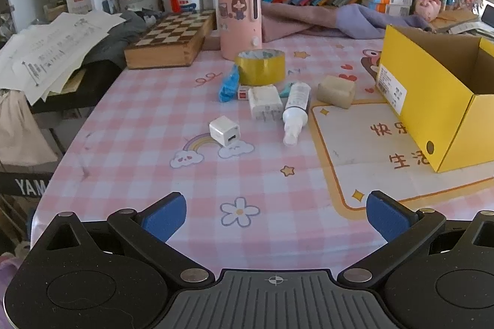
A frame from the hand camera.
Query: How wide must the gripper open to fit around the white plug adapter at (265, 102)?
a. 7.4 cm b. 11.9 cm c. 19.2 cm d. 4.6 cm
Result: d. 4.6 cm
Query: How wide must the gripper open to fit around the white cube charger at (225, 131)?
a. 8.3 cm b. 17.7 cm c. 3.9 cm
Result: c. 3.9 cm
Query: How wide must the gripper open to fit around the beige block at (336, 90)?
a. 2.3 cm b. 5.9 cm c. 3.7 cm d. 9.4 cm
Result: b. 5.9 cm
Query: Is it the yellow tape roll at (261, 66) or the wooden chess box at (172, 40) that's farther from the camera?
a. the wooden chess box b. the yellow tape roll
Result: a. the wooden chess box
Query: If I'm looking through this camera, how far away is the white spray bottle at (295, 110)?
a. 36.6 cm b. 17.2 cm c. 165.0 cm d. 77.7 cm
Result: a. 36.6 cm
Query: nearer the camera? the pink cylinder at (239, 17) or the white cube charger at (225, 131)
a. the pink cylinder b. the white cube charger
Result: b. the white cube charger
